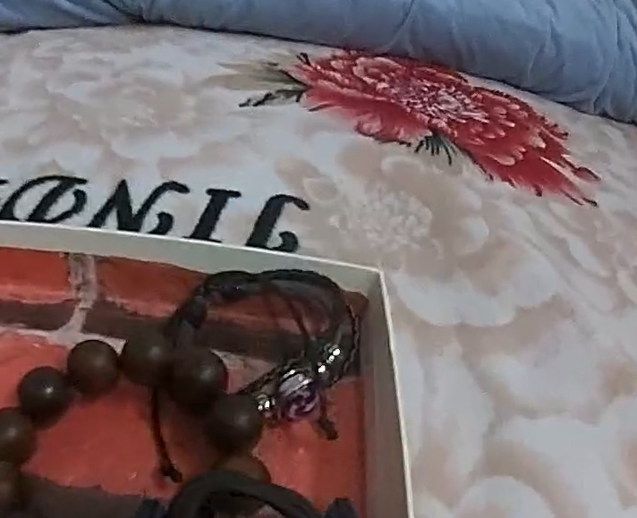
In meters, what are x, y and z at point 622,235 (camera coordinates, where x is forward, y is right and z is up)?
(0.356, 0.219, 0.026)

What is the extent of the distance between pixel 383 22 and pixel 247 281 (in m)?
0.430

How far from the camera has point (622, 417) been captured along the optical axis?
213 mm

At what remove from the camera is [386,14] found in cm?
53.5

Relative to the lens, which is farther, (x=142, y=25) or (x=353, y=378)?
(x=142, y=25)

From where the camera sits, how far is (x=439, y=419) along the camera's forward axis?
20.3 cm

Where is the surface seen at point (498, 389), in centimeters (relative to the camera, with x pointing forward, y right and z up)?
(21.6, 7.6, -5.1)

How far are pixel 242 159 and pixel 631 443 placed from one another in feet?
0.838

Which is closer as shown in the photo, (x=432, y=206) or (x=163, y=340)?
(x=163, y=340)

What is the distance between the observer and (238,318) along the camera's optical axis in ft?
0.719

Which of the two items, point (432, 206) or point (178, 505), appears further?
point (432, 206)

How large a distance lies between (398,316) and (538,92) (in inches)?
18.15

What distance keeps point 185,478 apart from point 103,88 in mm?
336

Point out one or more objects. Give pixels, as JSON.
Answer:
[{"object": "brown bead bracelet", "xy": [62, 388]}, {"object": "black cord bracelet", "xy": [296, 303]}]

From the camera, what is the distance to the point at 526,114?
51.5 centimetres

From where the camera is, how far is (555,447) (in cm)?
19.5

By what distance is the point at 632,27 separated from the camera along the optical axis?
54.7cm

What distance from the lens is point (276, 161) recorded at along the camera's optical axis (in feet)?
1.076
